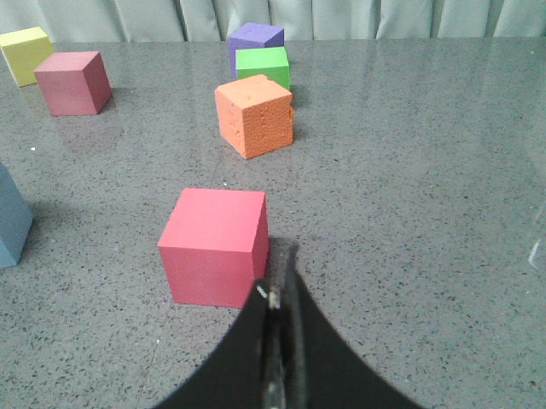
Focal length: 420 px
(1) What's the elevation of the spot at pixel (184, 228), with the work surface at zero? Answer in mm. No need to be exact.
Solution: It's 60mm up.
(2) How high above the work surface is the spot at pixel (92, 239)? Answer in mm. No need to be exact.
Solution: It's 0mm up.
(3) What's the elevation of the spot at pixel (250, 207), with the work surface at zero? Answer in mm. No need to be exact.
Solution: Its height is 60mm.
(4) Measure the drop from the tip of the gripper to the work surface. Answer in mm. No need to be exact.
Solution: The tips are 153mm up.
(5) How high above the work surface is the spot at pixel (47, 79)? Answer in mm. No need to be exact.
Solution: Its height is 49mm.
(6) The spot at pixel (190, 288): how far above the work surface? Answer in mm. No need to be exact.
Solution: Its height is 18mm.
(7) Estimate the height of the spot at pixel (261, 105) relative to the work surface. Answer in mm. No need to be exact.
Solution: Its height is 58mm.
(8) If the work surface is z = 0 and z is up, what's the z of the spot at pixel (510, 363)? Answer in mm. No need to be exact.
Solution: Its height is 0mm.
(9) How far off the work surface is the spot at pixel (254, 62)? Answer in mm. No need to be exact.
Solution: Its height is 60mm.
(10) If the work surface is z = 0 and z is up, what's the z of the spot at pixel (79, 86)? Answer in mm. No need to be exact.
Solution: Its height is 40mm.
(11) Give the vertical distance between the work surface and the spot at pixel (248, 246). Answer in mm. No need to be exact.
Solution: It's 60mm up.
